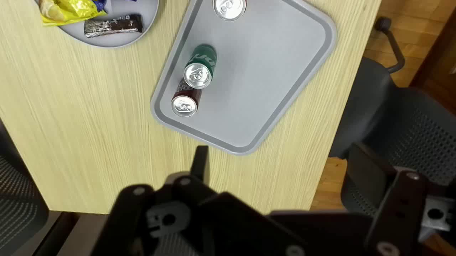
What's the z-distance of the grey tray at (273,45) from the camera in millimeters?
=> 565 mm
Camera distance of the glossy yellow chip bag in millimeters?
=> 505 mm
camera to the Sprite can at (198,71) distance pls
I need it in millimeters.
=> 493 mm
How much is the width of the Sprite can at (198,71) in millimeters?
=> 51 mm
